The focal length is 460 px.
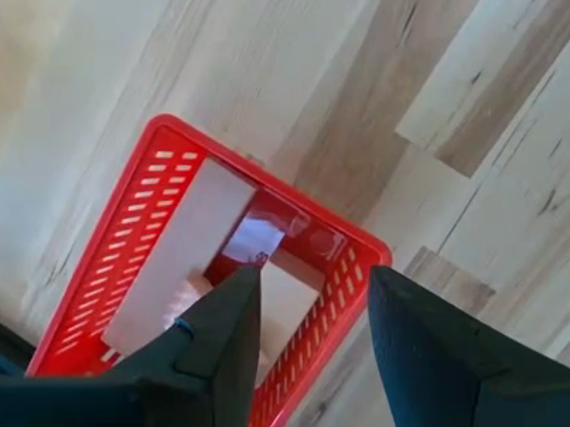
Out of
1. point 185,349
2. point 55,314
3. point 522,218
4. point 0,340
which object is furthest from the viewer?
point 0,340

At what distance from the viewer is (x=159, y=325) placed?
24.7 centimetres

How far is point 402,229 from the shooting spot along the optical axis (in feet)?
0.78

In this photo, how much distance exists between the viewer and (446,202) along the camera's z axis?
233 mm

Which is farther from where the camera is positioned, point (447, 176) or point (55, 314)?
point (447, 176)

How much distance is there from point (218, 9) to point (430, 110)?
11.9cm

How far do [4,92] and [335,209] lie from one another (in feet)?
0.65

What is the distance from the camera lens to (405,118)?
8.98 inches

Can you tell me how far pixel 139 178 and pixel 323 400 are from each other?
164 millimetres

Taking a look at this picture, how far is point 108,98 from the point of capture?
24.9cm

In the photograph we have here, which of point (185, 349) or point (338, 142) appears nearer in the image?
point (185, 349)

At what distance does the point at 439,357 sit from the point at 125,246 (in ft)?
0.60

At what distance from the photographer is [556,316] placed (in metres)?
0.24

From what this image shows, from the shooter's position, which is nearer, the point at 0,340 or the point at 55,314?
the point at 55,314

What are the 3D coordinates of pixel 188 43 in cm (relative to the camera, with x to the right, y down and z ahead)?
(-5.0, -8.9, 23.7)

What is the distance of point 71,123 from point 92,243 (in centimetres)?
9.3

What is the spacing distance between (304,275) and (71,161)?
148 millimetres

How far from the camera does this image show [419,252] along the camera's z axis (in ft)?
0.78

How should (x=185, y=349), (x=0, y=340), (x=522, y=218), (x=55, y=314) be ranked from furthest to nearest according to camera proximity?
(x=0, y=340) > (x=522, y=218) > (x=55, y=314) > (x=185, y=349)

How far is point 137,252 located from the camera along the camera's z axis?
24.0cm

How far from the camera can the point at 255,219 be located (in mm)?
239

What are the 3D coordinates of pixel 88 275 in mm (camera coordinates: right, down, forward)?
(-89, 28, 206)

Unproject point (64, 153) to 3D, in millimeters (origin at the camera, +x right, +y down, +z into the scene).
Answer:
(-126, -34, 258)
